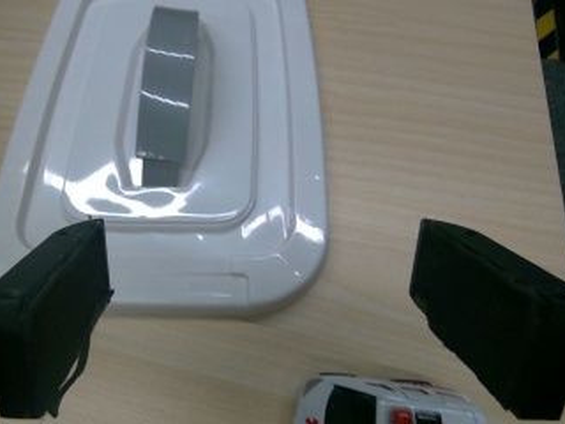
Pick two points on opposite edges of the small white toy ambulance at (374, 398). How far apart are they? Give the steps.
Real size ~ 5.9 cm
Endpoints: (301, 398), (467, 398)
Apparent size = 467 - 301 = 166 px
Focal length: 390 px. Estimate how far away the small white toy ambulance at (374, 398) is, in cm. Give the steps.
Depth = focal length * real size / apparent size = 390 * 5.9 / 166 = 13.9 cm
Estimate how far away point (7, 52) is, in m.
0.258
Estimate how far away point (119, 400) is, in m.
0.163
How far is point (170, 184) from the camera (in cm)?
19.5
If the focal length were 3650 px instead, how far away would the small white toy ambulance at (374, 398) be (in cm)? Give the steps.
Depth = focal length * real size / apparent size = 3650 * 5.9 / 166 = 129.7 cm
